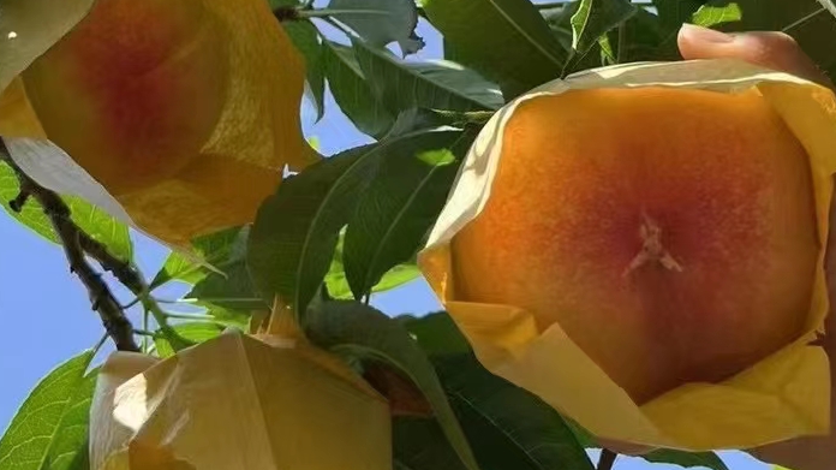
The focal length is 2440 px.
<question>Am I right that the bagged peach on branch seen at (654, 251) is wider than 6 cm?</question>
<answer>yes</answer>
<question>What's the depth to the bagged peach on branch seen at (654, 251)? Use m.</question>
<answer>0.478 m</answer>
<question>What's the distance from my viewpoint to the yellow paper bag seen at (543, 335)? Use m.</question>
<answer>0.447 m</answer>
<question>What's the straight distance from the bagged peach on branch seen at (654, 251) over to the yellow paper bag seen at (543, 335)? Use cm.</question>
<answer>4.1 cm</answer>
